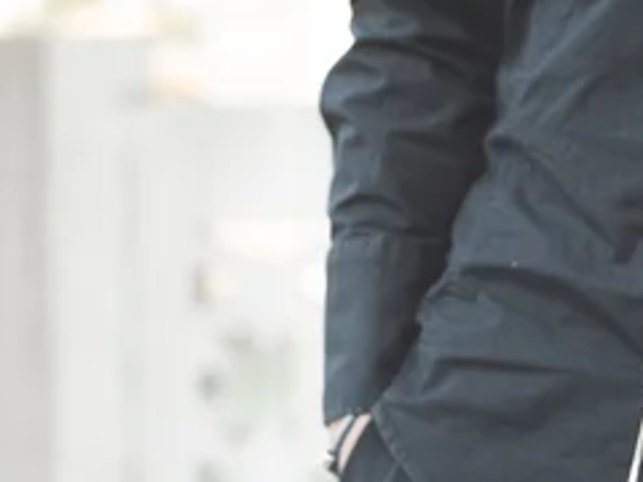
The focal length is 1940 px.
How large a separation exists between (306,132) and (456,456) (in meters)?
3.05

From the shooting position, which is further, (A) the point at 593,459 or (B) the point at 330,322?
(B) the point at 330,322

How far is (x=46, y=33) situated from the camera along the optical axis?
4361 mm

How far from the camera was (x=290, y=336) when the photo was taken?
4419mm

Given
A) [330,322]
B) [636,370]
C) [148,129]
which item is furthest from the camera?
[148,129]

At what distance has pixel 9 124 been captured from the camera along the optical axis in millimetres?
4356

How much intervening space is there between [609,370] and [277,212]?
309 cm

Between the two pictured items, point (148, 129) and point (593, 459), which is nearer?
point (593, 459)

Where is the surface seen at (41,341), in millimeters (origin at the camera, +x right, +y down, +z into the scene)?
(-627, 226, 4381)

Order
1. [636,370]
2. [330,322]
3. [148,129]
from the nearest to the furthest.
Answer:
[636,370] → [330,322] → [148,129]

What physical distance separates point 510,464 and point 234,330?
3.15 meters

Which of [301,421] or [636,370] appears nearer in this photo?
[636,370]

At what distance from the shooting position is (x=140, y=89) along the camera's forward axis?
4.38 metres

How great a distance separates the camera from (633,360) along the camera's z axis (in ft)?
4.14

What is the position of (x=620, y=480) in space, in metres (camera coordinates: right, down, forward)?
(0.19, 0.16, 1.25)

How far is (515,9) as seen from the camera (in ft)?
4.72

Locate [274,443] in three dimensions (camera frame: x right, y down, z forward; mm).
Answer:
(-106, 456, 4366)

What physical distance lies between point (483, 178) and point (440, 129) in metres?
0.06

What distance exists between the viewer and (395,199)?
4.87ft

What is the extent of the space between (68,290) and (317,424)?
0.63 m

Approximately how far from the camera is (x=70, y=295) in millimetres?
4370

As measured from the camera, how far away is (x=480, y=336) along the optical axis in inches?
52.6

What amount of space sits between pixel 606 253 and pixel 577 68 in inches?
5.2
